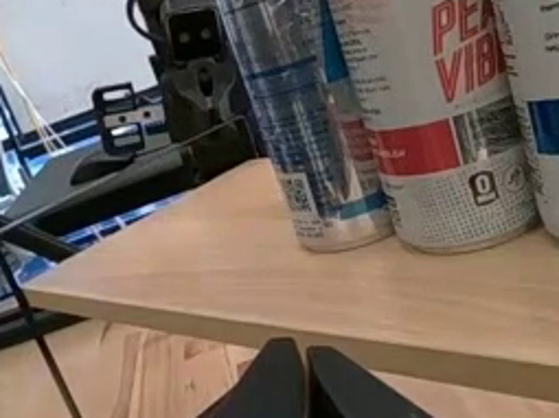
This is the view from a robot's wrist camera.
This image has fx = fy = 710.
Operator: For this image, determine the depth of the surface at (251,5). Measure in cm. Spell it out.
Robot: twenty-six centimetres
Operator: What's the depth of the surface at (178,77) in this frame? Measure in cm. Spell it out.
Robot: fifty-six centimetres
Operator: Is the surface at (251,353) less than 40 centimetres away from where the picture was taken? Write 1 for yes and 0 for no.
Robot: 0
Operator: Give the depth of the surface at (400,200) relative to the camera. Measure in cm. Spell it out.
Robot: twenty-five centimetres
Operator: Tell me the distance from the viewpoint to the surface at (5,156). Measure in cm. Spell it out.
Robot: three hundred fifty-one centimetres
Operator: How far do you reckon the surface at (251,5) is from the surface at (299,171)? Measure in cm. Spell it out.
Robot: seven centimetres
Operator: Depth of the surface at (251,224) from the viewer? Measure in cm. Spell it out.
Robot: thirty-six centimetres
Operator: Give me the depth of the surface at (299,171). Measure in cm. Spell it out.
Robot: twenty-eight centimetres
